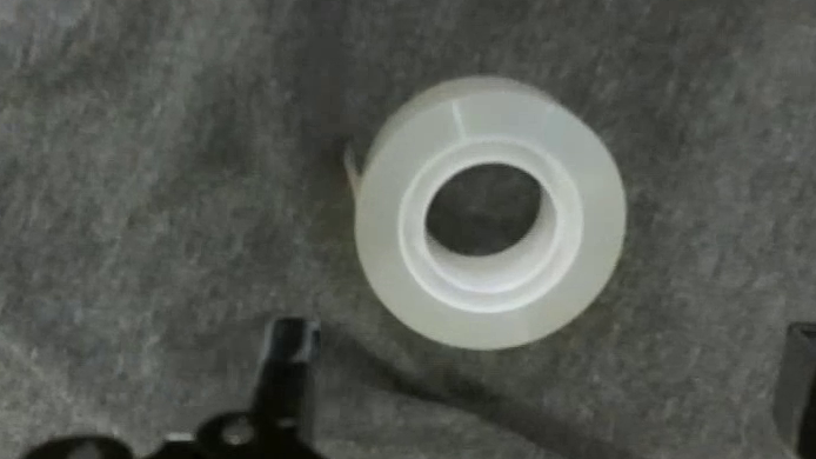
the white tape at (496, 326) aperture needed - 6 cm
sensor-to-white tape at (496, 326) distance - 18 cm
